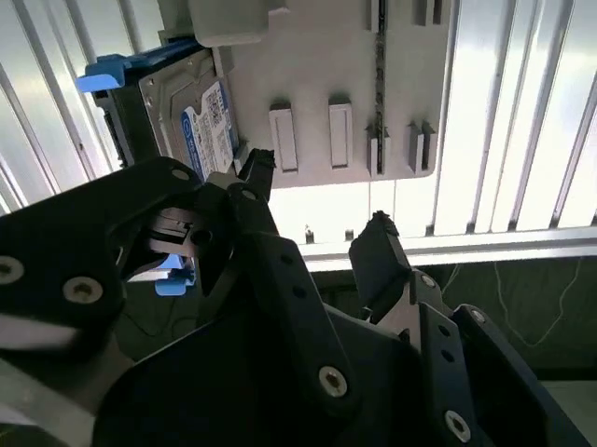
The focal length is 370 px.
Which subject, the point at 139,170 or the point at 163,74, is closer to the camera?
the point at 139,170

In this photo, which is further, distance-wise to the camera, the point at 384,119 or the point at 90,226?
the point at 384,119

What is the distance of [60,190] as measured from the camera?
35.0 cm

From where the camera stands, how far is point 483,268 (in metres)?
1.365

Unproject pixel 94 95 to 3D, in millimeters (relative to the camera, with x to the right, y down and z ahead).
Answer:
(-84, -53, 152)

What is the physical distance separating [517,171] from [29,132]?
432 mm

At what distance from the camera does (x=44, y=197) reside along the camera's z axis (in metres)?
0.354

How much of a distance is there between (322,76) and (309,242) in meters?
0.163

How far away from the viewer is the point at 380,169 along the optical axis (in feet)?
0.980

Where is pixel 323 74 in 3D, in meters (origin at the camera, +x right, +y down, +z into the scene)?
(0.020, -0.113, 0.281)

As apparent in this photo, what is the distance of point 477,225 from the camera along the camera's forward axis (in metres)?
0.356

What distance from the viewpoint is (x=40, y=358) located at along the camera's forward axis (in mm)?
58

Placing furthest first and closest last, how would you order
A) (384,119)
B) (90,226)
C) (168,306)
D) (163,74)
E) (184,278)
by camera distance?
(168,306) → (384,119) → (184,278) → (163,74) → (90,226)

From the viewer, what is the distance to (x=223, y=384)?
0.064 m

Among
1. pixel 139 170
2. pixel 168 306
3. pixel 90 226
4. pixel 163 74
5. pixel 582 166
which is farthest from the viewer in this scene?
pixel 168 306

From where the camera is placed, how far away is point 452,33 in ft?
0.887

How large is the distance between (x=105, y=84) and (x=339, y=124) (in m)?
0.188

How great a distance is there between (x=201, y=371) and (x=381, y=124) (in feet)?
0.829

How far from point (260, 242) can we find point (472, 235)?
330 mm

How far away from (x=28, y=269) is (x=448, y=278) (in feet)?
4.809

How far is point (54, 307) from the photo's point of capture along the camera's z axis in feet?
0.186

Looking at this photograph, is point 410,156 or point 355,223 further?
point 355,223

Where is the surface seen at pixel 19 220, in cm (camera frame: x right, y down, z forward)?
(-5.1, 0.0, 6.7)
